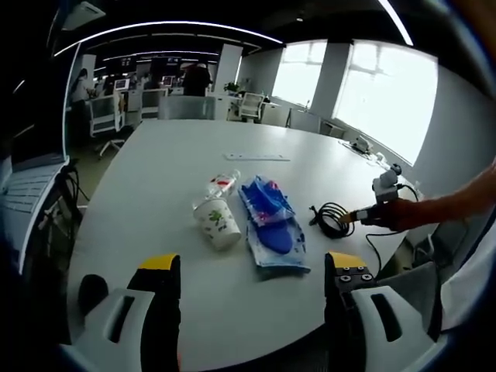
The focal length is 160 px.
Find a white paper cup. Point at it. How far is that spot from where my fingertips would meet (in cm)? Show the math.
Where the fingertips would meet: pixel (249, 248), depth ≈ 12.4 cm
White paper cup: pixel (215, 220), depth ≈ 27.3 cm
Forward = object depth - fingertip depth = 27.3 - 12.4 = 14.9 cm
Right of the fingertips ≈ -6.1 cm
Down from the fingertips ≈ 1.0 cm
Straight-line distance = √(forward² + right² + down²) = √(14.9² + (-6.1)² + 1.0²) = 16.1 cm
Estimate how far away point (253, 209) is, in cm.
36.6
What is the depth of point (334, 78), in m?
2.353
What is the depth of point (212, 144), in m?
0.684
